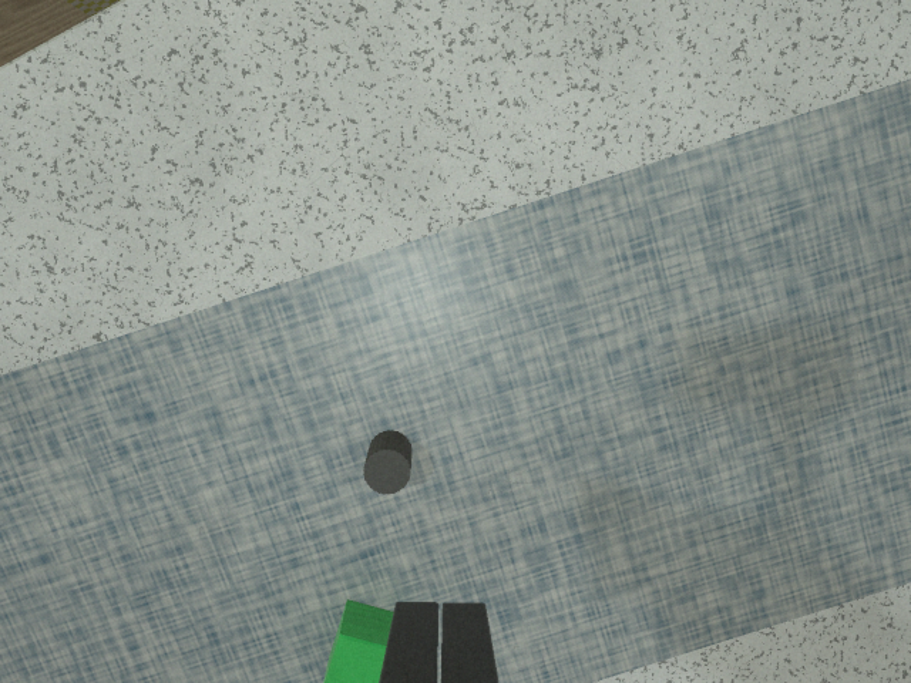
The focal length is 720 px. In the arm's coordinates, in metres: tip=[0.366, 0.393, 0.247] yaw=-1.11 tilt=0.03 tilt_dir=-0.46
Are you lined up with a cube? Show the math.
Cube: pixel (359, 645)
Where the gripper would land: (433, 408)
Gap right in the picture ≈ -0.033 m
Gap up in the picture ≈ -0.104 m
Picture right, in the arm's axes = (cos(yaw), sin(yaw)) = (cos(-1.11), sin(-1.11)) = (0.445, -0.896)
Picture up, in the arm's axes = (-sin(yaw), cos(yaw)) = (0.896, 0.445)
Move = gap right × picture right + gap up × picture up = -0.033 × (0.445, -0.896) + (-0.104) × (0.896, 0.445) = (-0.108, -0.017) m
Target = tip + move = (0.366, 0.393) + (-0.108, -0.017) = (0.258, 0.376) m
Length of the move = √((-0.108)² + (-0.017)²) = 0.109 m
Lined up (within 0.02 m)? 0.109 ≥ 0.02, so no
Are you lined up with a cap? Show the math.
Cap: pixel (387, 463)
Where the gripper would land: (433, 408)
Gap right in the picture ≈ -0.020 m
Gap up in the picture ≈ -0.017 m
Picture right, in the arm's axes = (cos(yaw), sin(yaw)) = (cos(-1.11), sin(-1.11)) = (0.445, -0.896)
Picture up, in the arm's axes = (-sin(yaw), cos(yaw)) = (0.896, 0.445)
Move = gap right × picture right + gap up × picture up = -0.020 × (0.445, -0.896) + (-0.017) × (0.896, 0.445) = (-0.024, 0.010) m
Target = tip + move = (0.366, 0.393) + (-0.024, 0.010) = (0.342, 0.403) m
Length of the move = √((-0.024)² + 0.010²) = 0.026 m
Lined up (within 0.02 m)? 0.026 ≥ 0.02, so no
